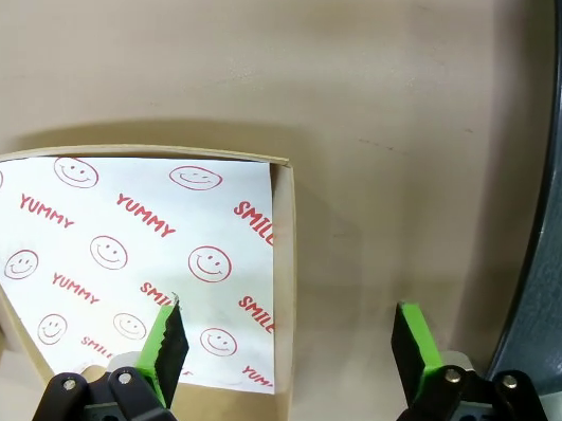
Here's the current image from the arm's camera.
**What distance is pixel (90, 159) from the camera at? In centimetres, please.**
around 11.8 centimetres

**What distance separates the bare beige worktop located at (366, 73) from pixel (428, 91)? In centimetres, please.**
around 2.2 centimetres

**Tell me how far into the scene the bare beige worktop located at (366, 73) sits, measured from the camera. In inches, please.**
around 4.7 inches

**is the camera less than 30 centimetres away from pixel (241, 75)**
yes

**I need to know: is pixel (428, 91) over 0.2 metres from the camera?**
no

